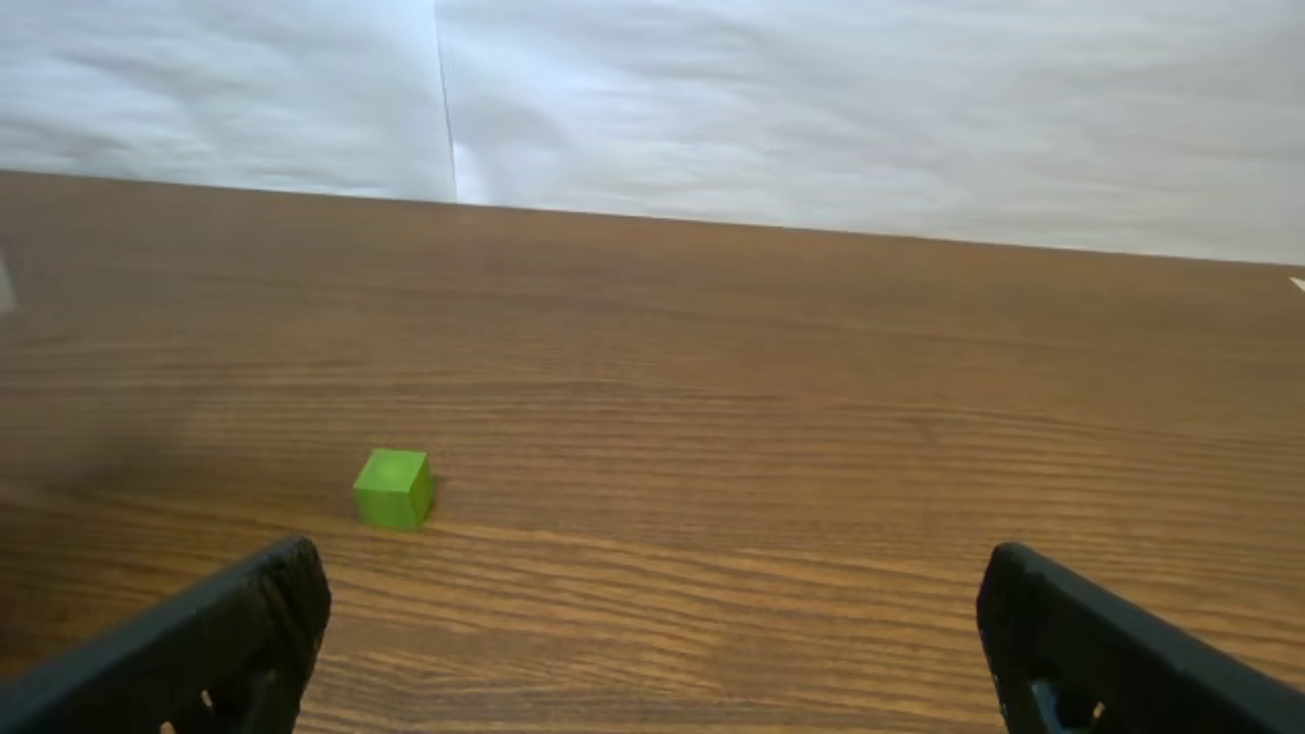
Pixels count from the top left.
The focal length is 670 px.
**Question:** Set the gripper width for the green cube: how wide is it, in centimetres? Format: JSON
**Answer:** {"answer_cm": 3.7}

